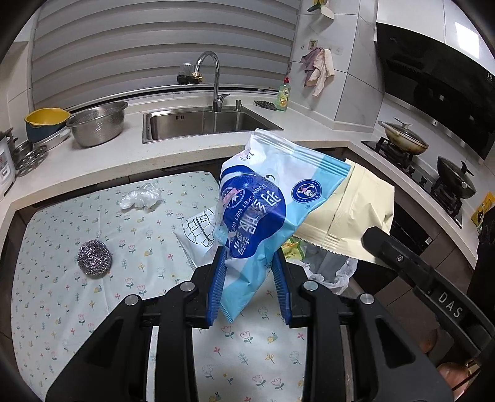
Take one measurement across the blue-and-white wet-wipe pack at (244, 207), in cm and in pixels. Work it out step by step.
True span ≈ 5.4 cm
Endpoints: (219, 188), (286, 240)
Span in pixels = sqrt((286 - 219)^2 + (240 - 188)^2) = 85 px
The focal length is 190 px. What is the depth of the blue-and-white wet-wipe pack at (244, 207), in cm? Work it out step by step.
Depth = focal length * true span / span in pixels = 190 * 5.4 / 85 = 12.1 cm
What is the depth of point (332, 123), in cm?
94.6
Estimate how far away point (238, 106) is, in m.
0.976
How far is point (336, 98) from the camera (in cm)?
87.2
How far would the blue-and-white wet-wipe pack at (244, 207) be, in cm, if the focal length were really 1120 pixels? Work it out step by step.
Depth = focal length * true span / span in pixels = 1120 * 5.4 / 85 = 71.2 cm
